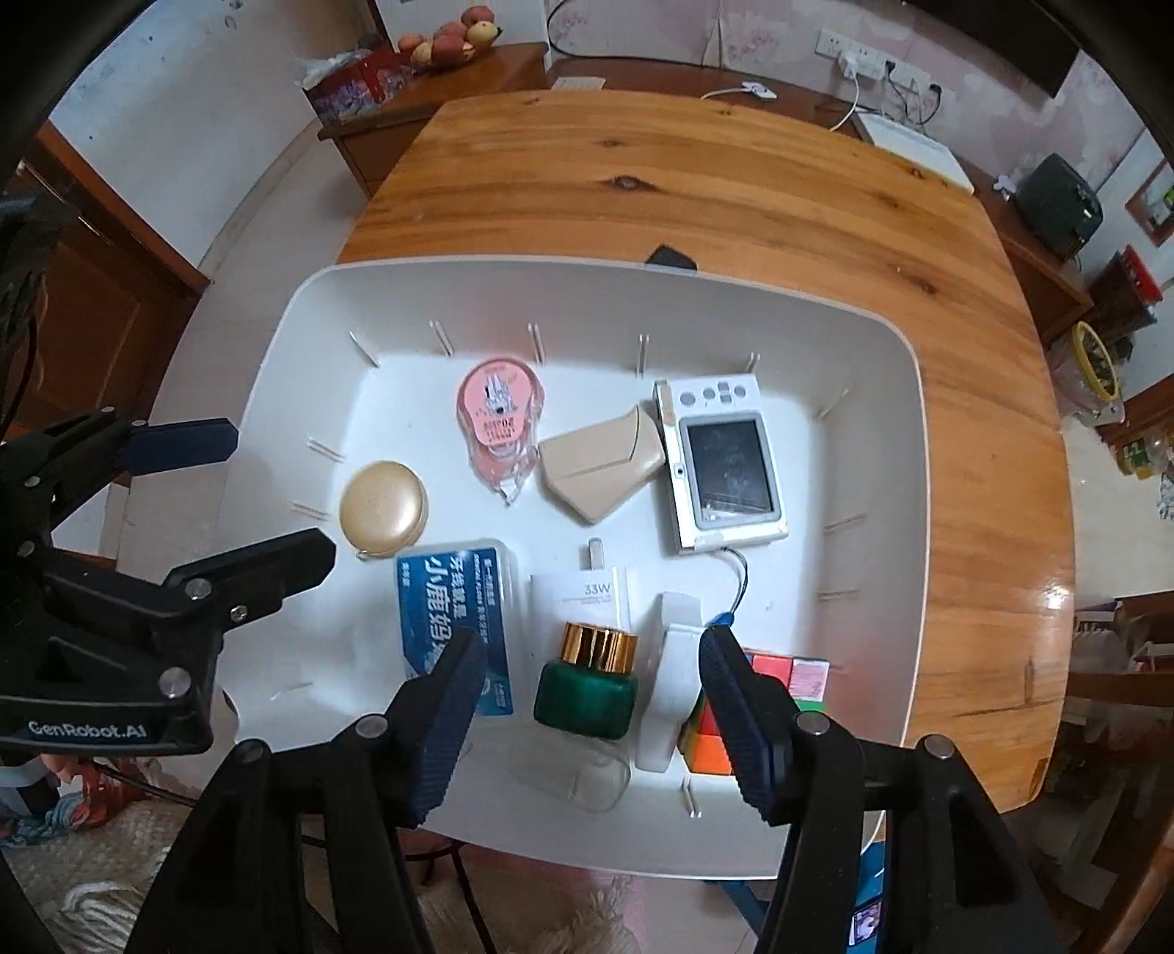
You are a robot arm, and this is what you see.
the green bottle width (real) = 0.036 meters.
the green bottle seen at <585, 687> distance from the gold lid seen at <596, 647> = 0.017 meters.
